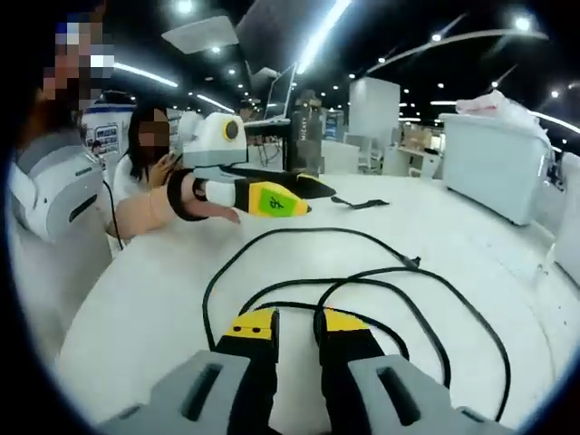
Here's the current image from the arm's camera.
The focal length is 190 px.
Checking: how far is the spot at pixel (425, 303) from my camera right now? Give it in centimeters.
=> 14.1 cm
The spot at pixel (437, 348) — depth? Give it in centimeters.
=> 9.4 cm
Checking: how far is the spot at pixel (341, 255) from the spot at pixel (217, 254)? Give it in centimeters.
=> 14.9 cm
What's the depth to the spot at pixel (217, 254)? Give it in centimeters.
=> 21.3 cm
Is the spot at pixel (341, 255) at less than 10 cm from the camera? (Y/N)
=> N
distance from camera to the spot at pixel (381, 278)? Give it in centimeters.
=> 17.8 cm
